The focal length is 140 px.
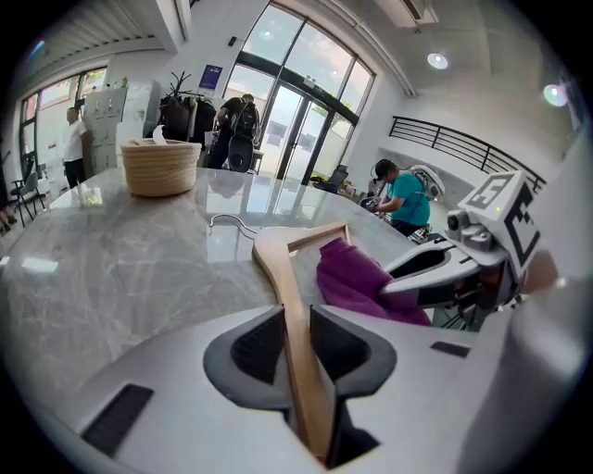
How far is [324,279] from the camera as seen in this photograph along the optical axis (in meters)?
0.152

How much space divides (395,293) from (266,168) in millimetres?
3791

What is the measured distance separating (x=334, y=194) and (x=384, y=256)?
635 mm

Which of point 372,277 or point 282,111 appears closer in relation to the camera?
point 372,277

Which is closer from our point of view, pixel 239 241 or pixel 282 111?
pixel 239 241

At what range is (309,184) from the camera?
401.5cm

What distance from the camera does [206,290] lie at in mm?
108

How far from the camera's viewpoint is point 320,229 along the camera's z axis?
271mm

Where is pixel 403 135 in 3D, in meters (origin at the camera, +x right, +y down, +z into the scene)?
(3.537, -3.352, 3.333)

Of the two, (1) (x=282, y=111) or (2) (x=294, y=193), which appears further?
(1) (x=282, y=111)

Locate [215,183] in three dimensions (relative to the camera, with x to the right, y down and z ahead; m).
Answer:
(-0.214, -0.142, 0.330)

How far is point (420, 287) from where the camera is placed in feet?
0.324

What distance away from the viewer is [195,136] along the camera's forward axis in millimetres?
1753

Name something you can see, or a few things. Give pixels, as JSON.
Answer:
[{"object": "marble table", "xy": [102, 269]}, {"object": "woven basket", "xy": [161, 165]}, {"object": "light wooden clothes hanger", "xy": [284, 269]}]

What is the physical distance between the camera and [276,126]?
9.159ft

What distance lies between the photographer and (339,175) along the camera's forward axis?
10.913 ft

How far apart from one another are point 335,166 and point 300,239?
15.350ft

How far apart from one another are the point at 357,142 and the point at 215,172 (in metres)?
4.599
